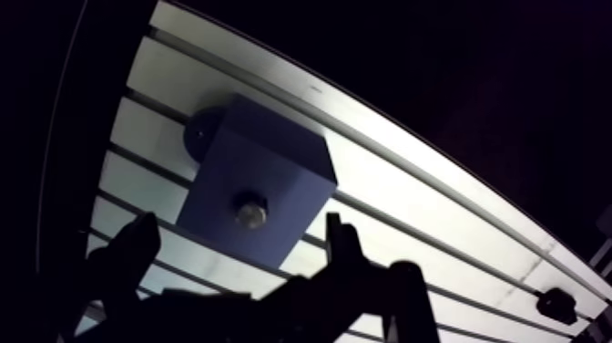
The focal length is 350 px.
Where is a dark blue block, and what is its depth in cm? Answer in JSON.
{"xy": [266, 160], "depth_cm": 19.1}
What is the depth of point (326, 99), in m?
0.247
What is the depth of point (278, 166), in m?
0.193
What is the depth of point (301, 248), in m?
0.312
